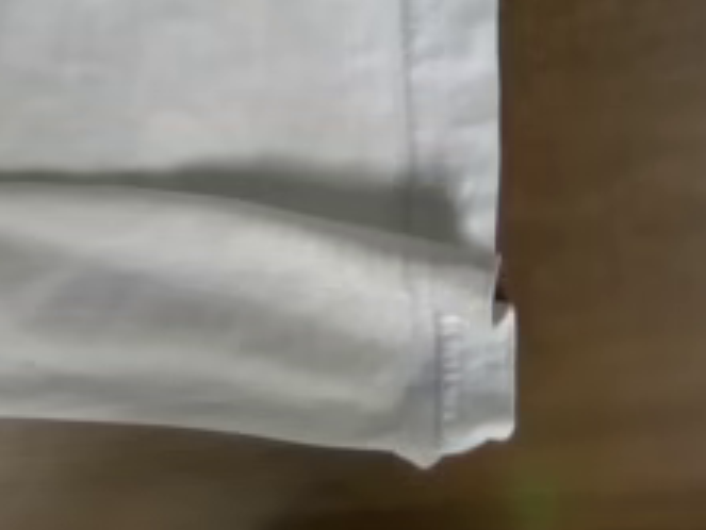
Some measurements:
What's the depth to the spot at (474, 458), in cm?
Somewhere near 31.2 cm.
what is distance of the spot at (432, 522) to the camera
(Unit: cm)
33.0 cm, roughly.
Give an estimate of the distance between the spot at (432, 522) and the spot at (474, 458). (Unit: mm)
Looks like 31 mm.
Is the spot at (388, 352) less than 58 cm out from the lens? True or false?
True.
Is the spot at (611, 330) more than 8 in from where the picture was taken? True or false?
True.
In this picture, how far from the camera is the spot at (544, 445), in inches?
12.0 in.
